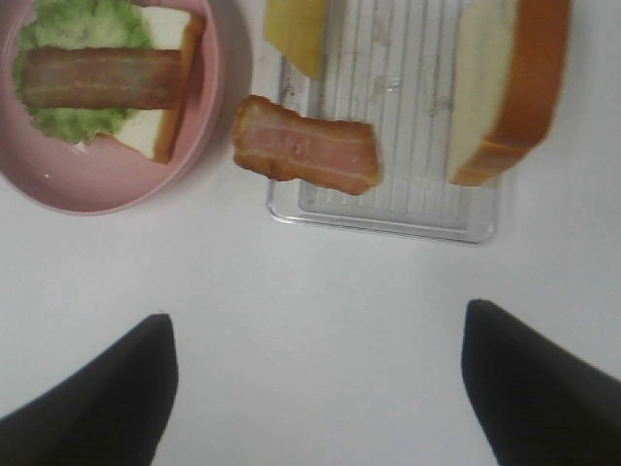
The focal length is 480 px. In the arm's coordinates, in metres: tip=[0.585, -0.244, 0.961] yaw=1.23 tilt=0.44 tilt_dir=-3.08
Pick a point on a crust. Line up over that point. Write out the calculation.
Crust: at (541, 29)
Where the gripper would land: (358, 274)
Gap right in the picture ≈ 0.073 m
Gap up in the picture ≈ 0.102 m
Picture right, in the arm's axes = (cos(yaw), sin(yaw)) = (cos(1.23), sin(1.23)) = (0.334, 0.942)
Picture up, in the arm's axes = (-sin(yaw), cos(yaw)) = (-0.942, 0.334)
Move = gap right × picture right + gap up × picture up = 0.073 × (0.334, 0.942) + 0.102 × (-0.942, 0.334) = (-0.072, 0.103) m
Target = tip + move = (0.585, -0.244) + (-0.072, 0.103) = (0.513, -0.141) m
Distance to move = √((-0.072)² + 0.103²) = 0.126 m
Lined up to begin with (within 0.02 m)? 0.126 ≥ 0.02, so no
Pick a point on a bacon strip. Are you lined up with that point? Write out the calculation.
Bacon strip: at (285, 146)
Where the gripper would land: (358, 274)
Gap right in the picture ≈ -0.042 m
Gap up in the picture ≈ 0.079 m
Picture right, in the arm's axes = (cos(yaw), sin(yaw)) = (cos(1.23), sin(1.23)) = (0.334, 0.942)
Picture up, in the arm's axes = (-sin(yaw), cos(yaw)) = (-0.942, 0.334)
Move = gap right × picture right + gap up × picture up = -0.042 × (0.334, 0.942) + 0.079 × (-0.942, 0.334) = (-0.088, -0.013) m
Target = tip + move = (0.585, -0.244) + (-0.088, -0.013) = (0.497, -0.257) m
Distance to move = √((-0.088)² + (-0.013)²) = 0.089 m
Lined up (within 0.02 m)? 0.089 ≥ 0.02, so no
